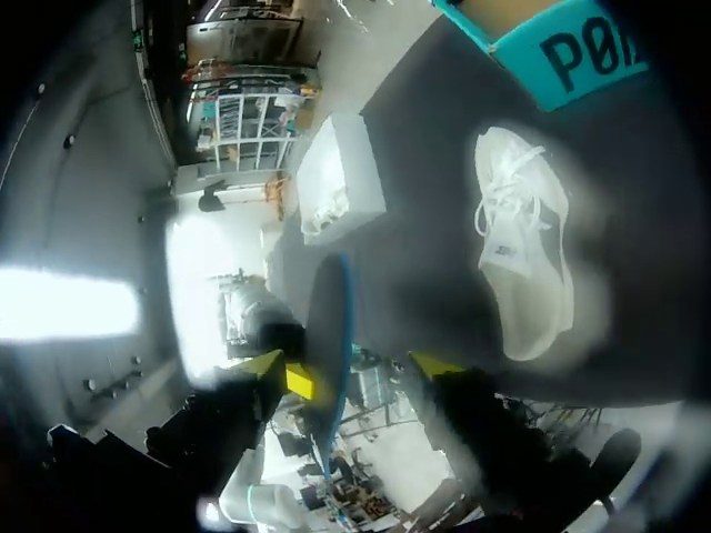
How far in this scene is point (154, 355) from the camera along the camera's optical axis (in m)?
3.074

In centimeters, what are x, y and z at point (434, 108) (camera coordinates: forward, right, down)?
(33.7, 16.1, -29.8)

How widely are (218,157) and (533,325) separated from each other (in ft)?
16.580

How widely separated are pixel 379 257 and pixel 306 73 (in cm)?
338.9

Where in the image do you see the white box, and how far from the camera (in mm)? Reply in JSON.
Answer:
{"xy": [339, 179], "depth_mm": 521}

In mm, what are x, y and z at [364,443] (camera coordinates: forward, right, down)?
(2776, 256, 2590)

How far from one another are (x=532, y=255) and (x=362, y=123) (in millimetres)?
544

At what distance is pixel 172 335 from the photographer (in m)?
3.424

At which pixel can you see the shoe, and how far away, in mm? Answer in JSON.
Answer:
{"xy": [522, 255], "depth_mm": 169}

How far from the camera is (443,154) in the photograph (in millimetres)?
354

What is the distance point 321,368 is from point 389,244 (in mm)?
415

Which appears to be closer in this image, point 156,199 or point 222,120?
point 222,120

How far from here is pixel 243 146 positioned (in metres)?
3.998

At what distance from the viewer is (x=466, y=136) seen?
0.302 meters

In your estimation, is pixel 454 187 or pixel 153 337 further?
pixel 153 337

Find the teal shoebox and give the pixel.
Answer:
(567, 50)

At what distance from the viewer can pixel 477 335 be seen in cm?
35.1

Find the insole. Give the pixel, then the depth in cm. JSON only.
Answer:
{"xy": [330, 327], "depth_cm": 17.1}

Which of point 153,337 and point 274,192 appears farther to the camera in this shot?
point 274,192

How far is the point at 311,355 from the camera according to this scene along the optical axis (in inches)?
8.07

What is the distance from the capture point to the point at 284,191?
472.6 centimetres
